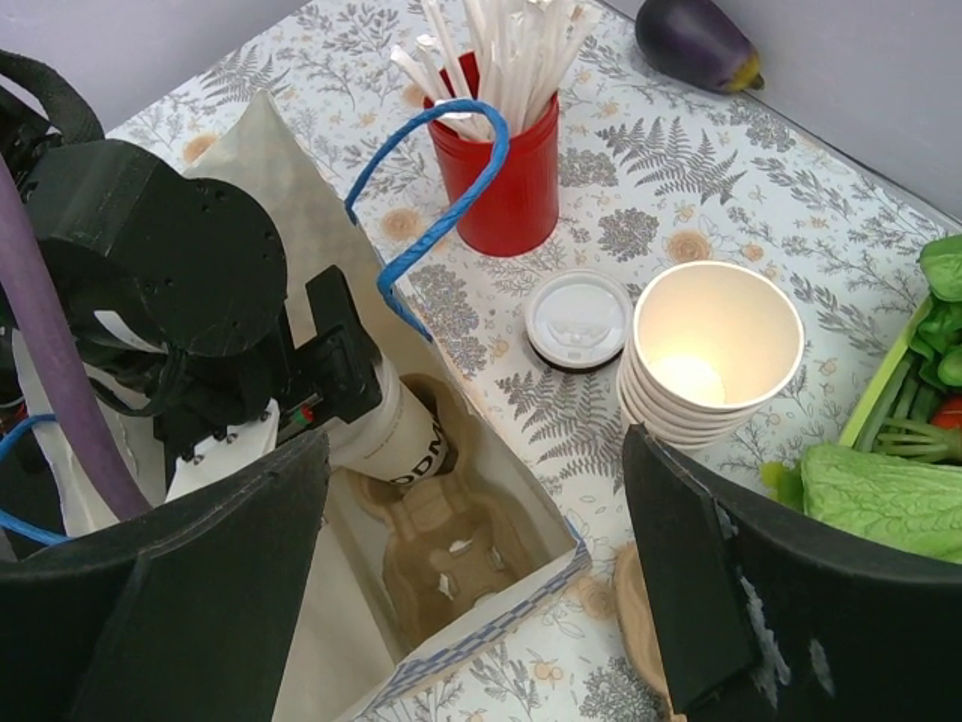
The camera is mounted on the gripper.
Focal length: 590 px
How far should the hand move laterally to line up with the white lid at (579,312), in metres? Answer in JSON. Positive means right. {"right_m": 0.085}
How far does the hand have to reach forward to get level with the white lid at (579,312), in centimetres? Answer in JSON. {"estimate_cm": 28.7}
